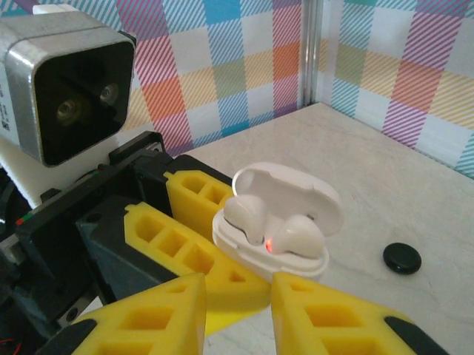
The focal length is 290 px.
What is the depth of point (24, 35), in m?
0.08
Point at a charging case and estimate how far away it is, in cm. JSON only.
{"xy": [290, 192], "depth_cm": 10.6}
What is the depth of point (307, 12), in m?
0.72
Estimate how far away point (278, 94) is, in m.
0.83
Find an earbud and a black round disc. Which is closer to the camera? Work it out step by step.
Earbud: at (244, 210), depth ~ 10.3 cm
Black round disc: at (402, 258), depth ~ 41.1 cm
Compare the depths: 10.3 < 41.1
Closer to the camera: earbud
